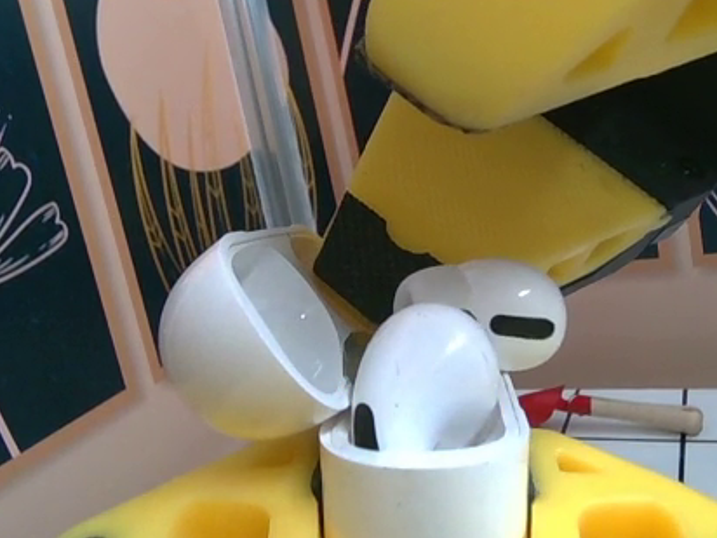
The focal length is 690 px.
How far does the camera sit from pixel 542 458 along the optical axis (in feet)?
0.27

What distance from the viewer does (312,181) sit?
0.82 m

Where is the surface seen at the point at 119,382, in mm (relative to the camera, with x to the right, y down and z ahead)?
(-205, 96, 621)

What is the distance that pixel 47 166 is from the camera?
0.57 meters

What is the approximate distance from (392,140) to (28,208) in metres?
0.51

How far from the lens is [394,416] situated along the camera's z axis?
0.228 ft

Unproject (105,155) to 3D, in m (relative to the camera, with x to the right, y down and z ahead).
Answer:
(-0.222, -0.101, 0.620)

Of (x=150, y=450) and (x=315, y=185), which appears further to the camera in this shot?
(x=315, y=185)

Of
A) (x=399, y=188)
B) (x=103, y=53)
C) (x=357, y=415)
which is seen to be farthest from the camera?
(x=103, y=53)

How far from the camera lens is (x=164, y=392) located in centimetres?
66.4

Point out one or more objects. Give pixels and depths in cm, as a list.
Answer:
- earbud (495,302): 9.4 cm
- white case (425,524): 6.4 cm

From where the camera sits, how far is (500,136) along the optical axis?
117 mm

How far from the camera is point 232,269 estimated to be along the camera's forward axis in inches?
3.08

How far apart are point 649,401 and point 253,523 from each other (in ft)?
2.04

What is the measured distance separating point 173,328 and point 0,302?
1.690 feet

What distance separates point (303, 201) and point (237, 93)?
145 mm

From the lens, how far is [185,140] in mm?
710

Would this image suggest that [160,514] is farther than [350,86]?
No
